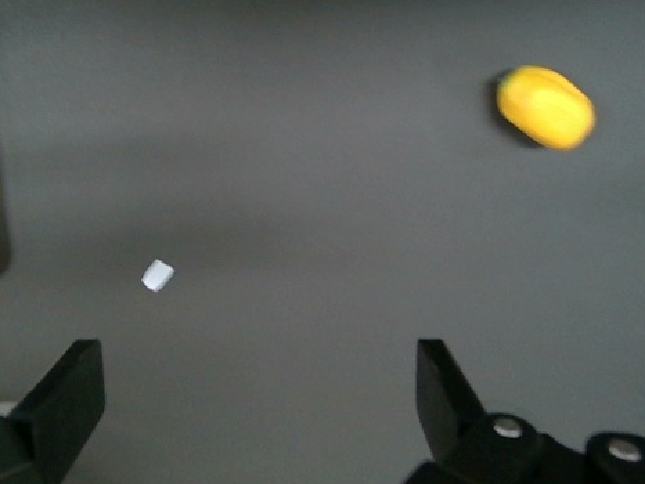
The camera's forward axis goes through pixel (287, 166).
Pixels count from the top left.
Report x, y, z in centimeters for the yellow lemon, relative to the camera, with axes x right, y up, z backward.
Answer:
[19.8, 5.3, -41.9]
